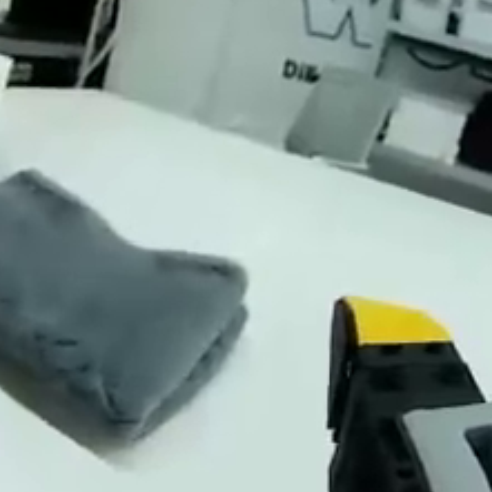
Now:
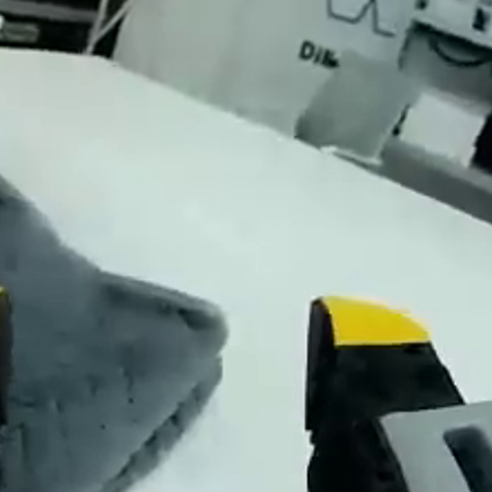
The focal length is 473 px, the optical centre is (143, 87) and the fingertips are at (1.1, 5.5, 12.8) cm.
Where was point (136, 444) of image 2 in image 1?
[192, 362]
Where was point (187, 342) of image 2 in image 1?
[219, 287]
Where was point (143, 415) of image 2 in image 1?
[192, 344]
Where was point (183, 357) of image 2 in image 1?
[217, 300]
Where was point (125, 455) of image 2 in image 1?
[185, 371]
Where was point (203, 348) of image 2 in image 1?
[232, 291]
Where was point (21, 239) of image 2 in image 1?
[82, 233]
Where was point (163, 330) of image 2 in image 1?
[200, 281]
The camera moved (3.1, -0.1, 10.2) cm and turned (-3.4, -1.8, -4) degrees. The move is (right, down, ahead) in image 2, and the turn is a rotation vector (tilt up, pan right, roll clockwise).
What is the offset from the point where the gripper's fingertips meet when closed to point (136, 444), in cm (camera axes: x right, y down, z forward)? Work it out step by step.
Match in image 1: (192, 362)
Lens distortion: too large to triangulate
Estimated depth ≈ 15.7 cm
Right of the camera ≈ -0.3 cm
Down from the camera ≈ 15.0 cm
Offset = (right, down, depth) − fingertips = (-0.3, 15.0, 15.7) − (1.1, 5.5, 12.8) = (-1.4, 9.5, 2.9) cm
Between the fingers? no
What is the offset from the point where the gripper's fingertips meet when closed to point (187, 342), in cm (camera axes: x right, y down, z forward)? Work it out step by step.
Match in image 1: (219, 287)
Lens distortion: too large to triangulate
Estimated depth ≈ 21.3 cm
Right of the camera ≈ 2.2 cm
Down from the camera ≈ 12.8 cm
Offset = (right, down, depth) − fingertips = (2.2, 12.8, 21.3) − (1.1, 5.5, 12.8) = (1.1, 7.3, 8.5) cm
Between the fingers? no
